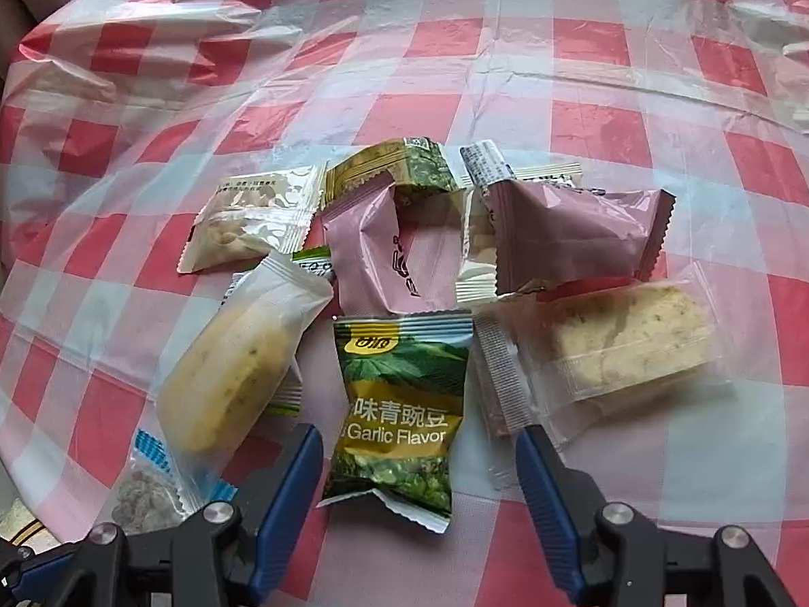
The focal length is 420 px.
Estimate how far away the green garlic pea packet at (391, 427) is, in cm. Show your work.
Actual span ≈ 5.8 cm
Edge pixels: (384, 494), (404, 317)
Span in pixels = sqrt((404 - 384)^2 + (494 - 317)^2) = 178 px
Depth = focal length * actual span / span in pixels = 420 * 5.8 / 178 = 13.7 cm
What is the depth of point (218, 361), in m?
0.129
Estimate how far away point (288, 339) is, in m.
0.135
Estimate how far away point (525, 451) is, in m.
0.106
